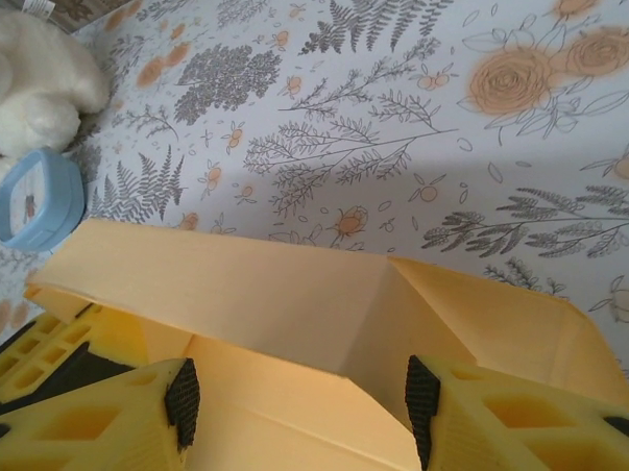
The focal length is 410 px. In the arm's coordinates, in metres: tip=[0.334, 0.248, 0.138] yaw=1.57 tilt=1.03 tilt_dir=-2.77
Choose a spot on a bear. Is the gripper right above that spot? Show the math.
Bear: at (19, 85)
Where the gripper would land: (313, 377)
Error right in the image ≈ -0.321 m
Error up in the image ≈ 0.289 m
Image right, in the arm's axes = (cos(yaw), sin(yaw)) = (cos(1.57), sin(1.57)) = (0.001, 1.000)
Image up, in the arm's axes = (-sin(yaw), cos(yaw)) = (-1.000, 0.001)
Move = error right × image right + error up × image up = -0.321 × (0.001, 1.000) + 0.289 × (-1.000, 0.001) = (-0.289, -0.321) m
Target = tip + move = (0.334, 0.248) + (-0.289, -0.321) = (0.045, -0.073) m
Length of the move = √((-0.289)² + (-0.321)²) = 0.432 m
Lined up (within 0.02 m)? 0.432 ≥ 0.02, so no
